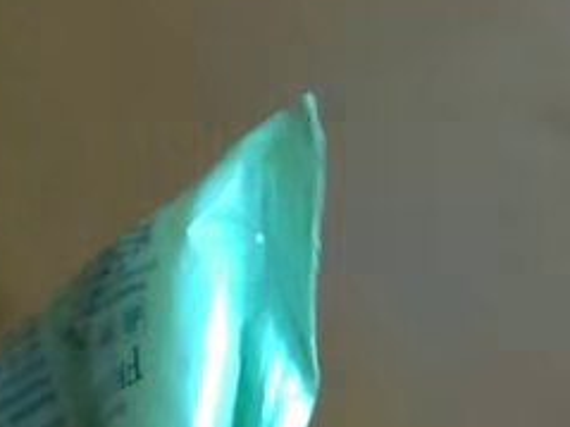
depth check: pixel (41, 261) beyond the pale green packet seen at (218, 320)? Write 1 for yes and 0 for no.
1
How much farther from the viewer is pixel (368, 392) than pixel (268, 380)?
Around 24.7 centimeters, I think.
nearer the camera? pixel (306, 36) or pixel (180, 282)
Pixel (180, 282), I think.
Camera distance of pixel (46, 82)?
Somewhere near 32.3 centimeters.
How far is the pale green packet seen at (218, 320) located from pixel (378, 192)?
22.3 centimeters
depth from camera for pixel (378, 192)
30.6 centimeters from the camera.
